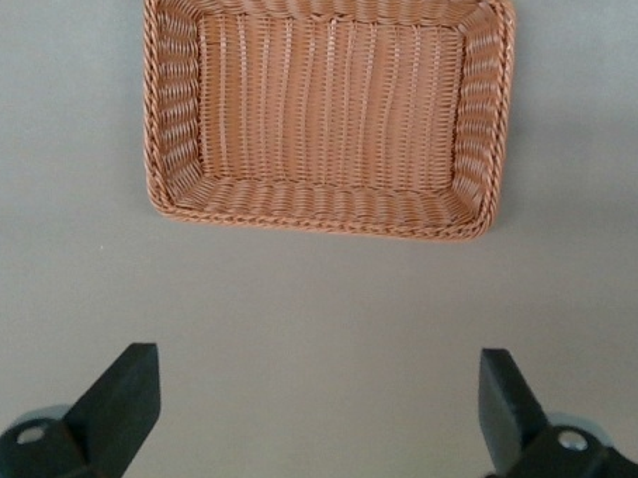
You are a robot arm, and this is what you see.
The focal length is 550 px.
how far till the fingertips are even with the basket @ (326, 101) About 0.420 m
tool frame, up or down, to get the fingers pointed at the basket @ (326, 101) Up
